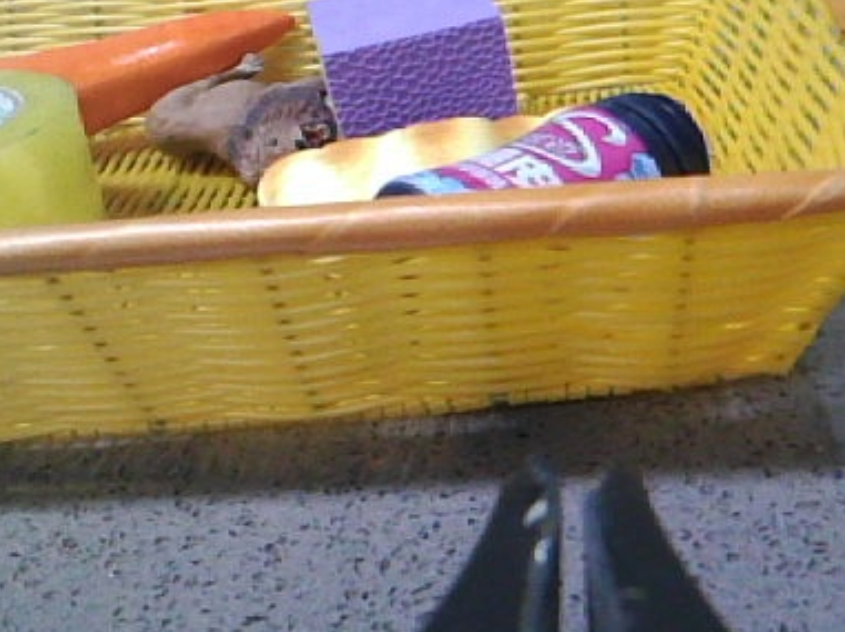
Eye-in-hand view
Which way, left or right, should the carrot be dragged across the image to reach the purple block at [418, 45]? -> right
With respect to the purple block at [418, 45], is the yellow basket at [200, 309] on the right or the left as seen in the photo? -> left
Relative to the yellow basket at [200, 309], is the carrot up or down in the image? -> up
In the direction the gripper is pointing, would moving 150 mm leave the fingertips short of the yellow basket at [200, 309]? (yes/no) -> no
